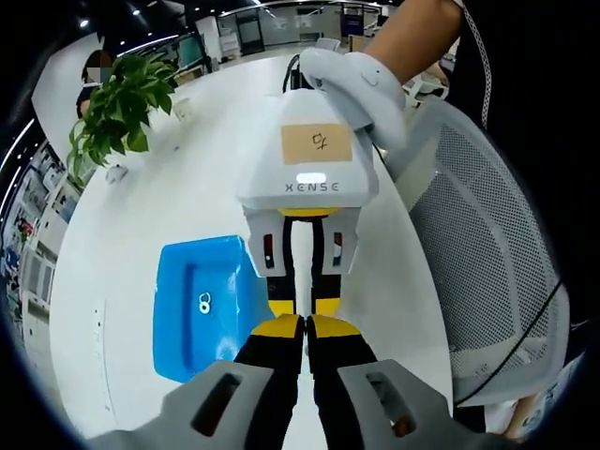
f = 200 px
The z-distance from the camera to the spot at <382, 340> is 18.5cm.
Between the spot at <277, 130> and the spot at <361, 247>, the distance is 21.1cm.
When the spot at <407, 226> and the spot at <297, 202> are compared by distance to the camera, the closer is the spot at <297, 202>.
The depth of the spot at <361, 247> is 25.0cm.
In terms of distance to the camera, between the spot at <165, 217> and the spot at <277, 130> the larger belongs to the spot at <165, 217>.
